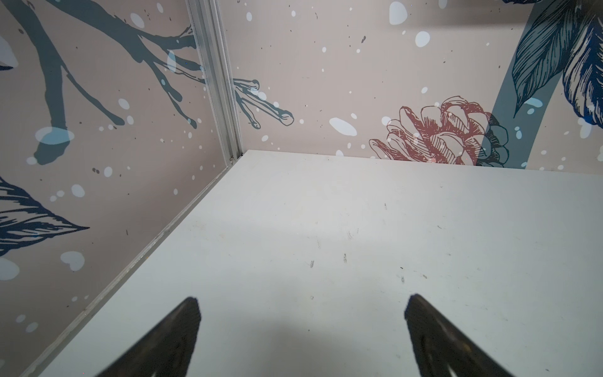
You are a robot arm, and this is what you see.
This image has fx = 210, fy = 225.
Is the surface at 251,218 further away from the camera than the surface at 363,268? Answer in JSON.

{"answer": true}

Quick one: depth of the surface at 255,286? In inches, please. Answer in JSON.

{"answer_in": 8.9}

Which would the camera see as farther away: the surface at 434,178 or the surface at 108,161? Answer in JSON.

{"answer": "surface at 434,178"}

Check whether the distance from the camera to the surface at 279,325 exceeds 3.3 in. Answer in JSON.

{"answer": true}

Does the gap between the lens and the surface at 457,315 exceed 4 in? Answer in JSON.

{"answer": true}

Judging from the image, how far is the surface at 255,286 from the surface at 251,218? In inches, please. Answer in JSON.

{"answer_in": 4.1}

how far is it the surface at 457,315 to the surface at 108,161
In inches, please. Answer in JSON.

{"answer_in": 17.0}

